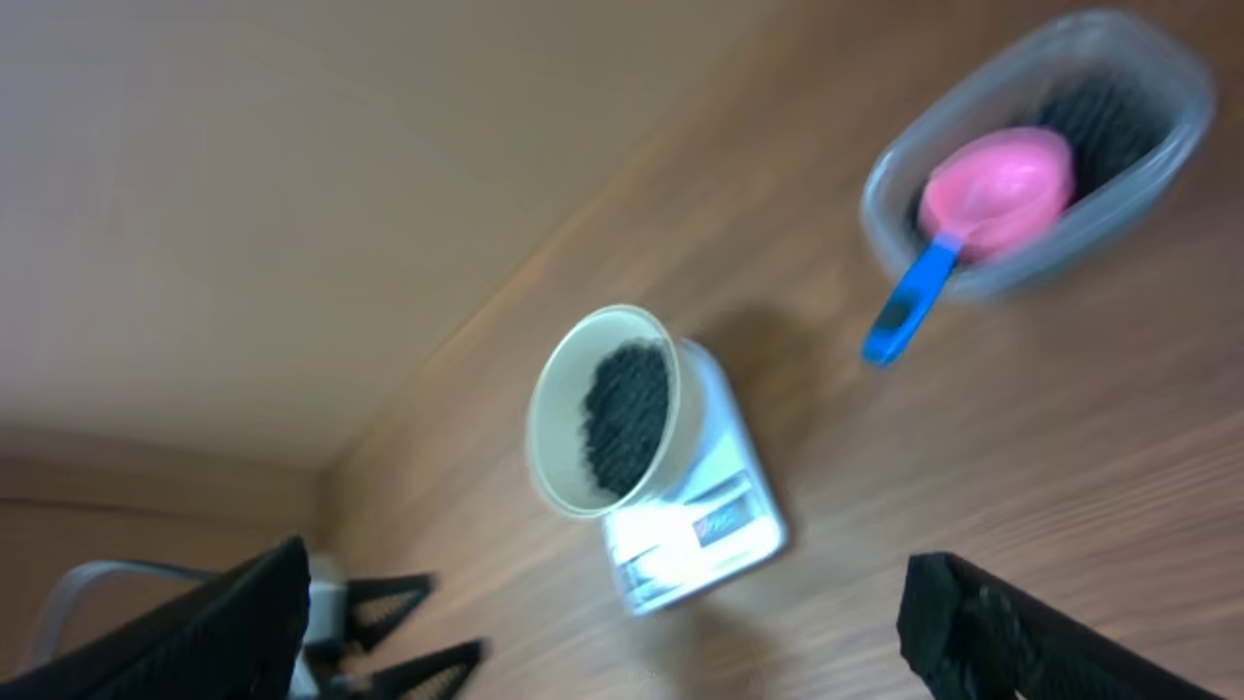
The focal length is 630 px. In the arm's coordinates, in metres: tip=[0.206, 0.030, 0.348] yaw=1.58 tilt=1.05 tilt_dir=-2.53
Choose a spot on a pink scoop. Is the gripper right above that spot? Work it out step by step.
Pink scoop: at (996, 197)
Going straight down, the gripper lands at: (1091, 587)
Gap right in the image ~ 0.009 m (measured parallel to the ground, though from here the point appears left of the landing spot)
Gap up in the image ~ 0.220 m
Image right, in the arm's axes = (cos(yaw), sin(yaw)) = (cos(1.58), sin(1.58)) = (-0.009, 1.000)
Image up, in the arm's axes = (-sin(yaw), cos(yaw)) = (-1.000, -0.009)
Move = gap right * image right + gap up * image up = 0.009 * (-0.009, 1.000) + 0.220 * (-1.000, -0.009) = (-0.220, 0.007) m
Target = tip + move = (0.206, 0.030) + (-0.220, 0.007) = (-0.014, 0.037) m
Length of the move = sqrt((-0.220)**2 + 0.007**2) = 0.220 m
Lined up (within 0.02 m)? 0.220 >= 0.02, so no
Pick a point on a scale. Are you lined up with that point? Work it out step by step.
Scale: at (696, 535)
Going straight down, the gripper lands at: (1091, 587)
Gap right in the image ~ -0.252 m
Gap up in the image ~ 0.040 m
Image right, in the arm's axes = (cos(yaw), sin(yaw)) = (cos(1.58), sin(1.58)) = (-0.009, 1.000)
Image up, in the arm's axes = (-sin(yaw), cos(yaw)) = (-1.000, -0.009)
Move = gap right * image right + gap up * image up = -0.252 * (-0.009, 1.000) + 0.040 * (-1.000, -0.009) = (-0.038, -0.252) m
Target = tip + move = (0.206, 0.030) + (-0.038, -0.252) = (0.168, -0.222) m
Length of the move = sqrt((-0.038)**2 + (-0.252)**2) = 0.255 m
Lined up (within 0.02 m)? 0.255 >= 0.02, so no
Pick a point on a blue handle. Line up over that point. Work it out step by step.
Blue handle: at (918, 290)
Going straight down, the gripper lands at: (1091, 587)
Gap right in the image ~ -0.035 m
Gap up in the image ~ 0.159 m
Image right, in the arm's axes = (cos(yaw), sin(yaw)) = (cos(1.58), sin(1.58)) = (-0.009, 1.000)
Image up, in the arm's axes = (-sin(yaw), cos(yaw)) = (-1.000, -0.009)
Move = gap right * image right + gap up * image up = -0.035 * (-0.009, 1.000) + 0.159 * (-1.000, -0.009) = (-0.159, -0.036) m
Target = tip + move = (0.206, 0.030) + (-0.159, -0.036) = (0.047, -0.006) m
Length of the move = sqrt((-0.159)**2 + (-0.036)**2) = 0.163 m
Lined up already (within 0.02 m)? 0.163 >= 0.02, so no
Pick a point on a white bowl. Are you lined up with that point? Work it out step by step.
White bowl: at (619, 323)
Going straight down, the gripper lands at: (1091, 587)
Gap right in the image ~ -0.277 m
Gap up in the image ~ 0.212 m
Image right, in the arm's axes = (cos(yaw), sin(yaw)) = (cos(1.58), sin(1.58)) = (-0.009, 1.000)
Image up, in the arm's axes = (-sin(yaw), cos(yaw)) = (-1.000, -0.009)
Move = gap right * image right + gap up * image up = -0.277 * (-0.009, 1.000) + 0.212 * (-1.000, -0.009) = (-0.210, -0.279) m
Target = tip + move = (0.206, 0.030) + (-0.210, -0.279) = (-0.004, -0.249) m
Length of the move = sqrt((-0.210)**2 + (-0.279)**2) = 0.349 m
Lined up (within 0.02 m)? 0.349 >= 0.02, so no
